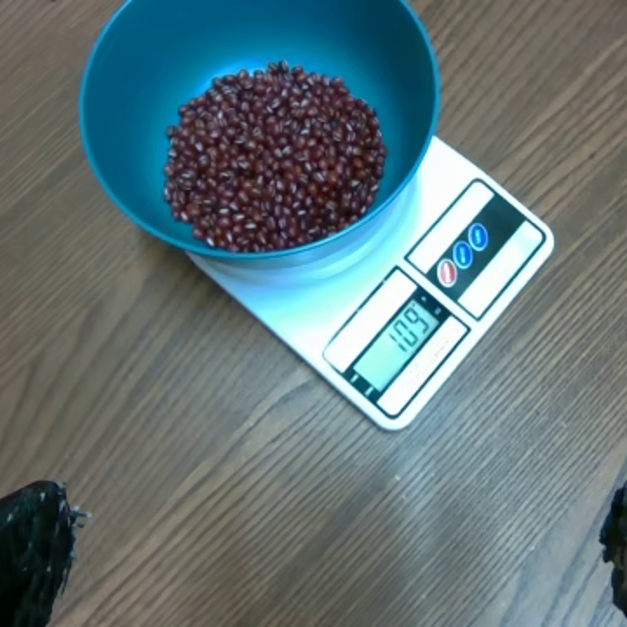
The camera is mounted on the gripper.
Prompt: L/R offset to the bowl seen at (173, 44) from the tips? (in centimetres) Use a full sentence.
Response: To line the gripper up with the bowl seen at (173, 44), it needs to move 9.3 cm to the left.

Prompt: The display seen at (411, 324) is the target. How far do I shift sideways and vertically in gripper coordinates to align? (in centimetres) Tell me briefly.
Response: It's 3.7 cm to the right and 7.1 cm down.

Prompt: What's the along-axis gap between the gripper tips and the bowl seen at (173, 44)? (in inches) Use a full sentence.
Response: To be level with the bowl seen at (173, 44), the gripper must still advance 10.4 in.

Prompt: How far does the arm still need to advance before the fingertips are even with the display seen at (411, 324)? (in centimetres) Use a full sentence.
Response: Counting only the direction the gripper points, the display seen at (411, 324) is ahead of the jaw tips by 21.1 cm.

